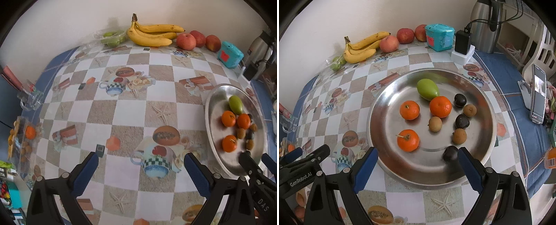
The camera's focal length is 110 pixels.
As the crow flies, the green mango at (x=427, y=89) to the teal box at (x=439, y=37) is 206 mm.
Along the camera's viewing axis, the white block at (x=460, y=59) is 251 mm out.
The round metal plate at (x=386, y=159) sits 159 mm from the camera.
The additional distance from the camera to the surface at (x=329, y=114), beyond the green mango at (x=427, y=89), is 52 mm.
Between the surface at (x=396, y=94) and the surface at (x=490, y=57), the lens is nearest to the surface at (x=396, y=94).
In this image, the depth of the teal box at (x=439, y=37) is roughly 250 mm.
